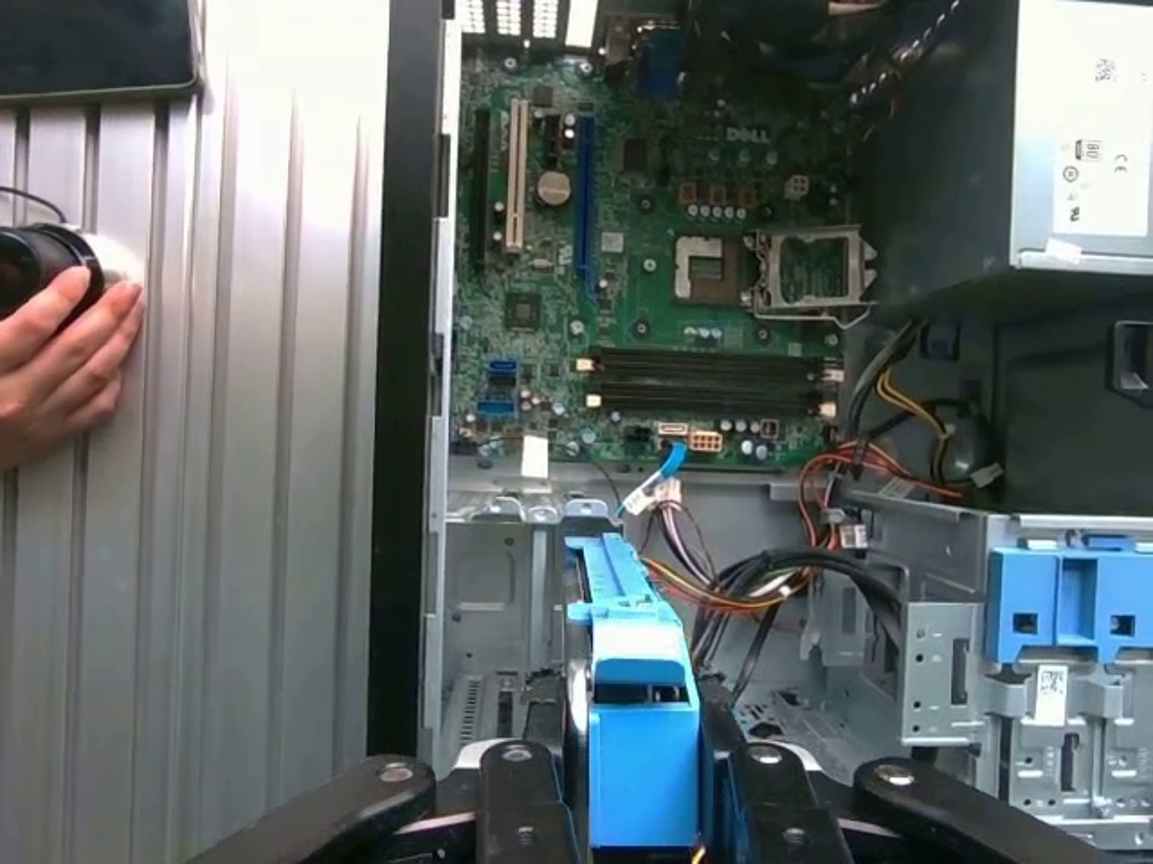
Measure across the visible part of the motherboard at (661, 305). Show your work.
True size ≈ 23.7 cm
Edge pixels: (655, 460), (671, 71)
Size in pixels = √((671 - 655)² + (460 - 71)²) = 389 px
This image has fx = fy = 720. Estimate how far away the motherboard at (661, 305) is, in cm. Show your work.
Distance = focal length × true size / size in pixels = 720 × 23.7 / 389 = 43.9 cm
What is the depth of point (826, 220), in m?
0.444
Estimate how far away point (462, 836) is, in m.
0.104
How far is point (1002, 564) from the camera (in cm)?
29.6
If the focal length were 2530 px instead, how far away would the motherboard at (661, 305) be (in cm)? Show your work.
Distance = focal length × true size / size in pixels = 2530 × 23.7 / 389 = 154.1 cm
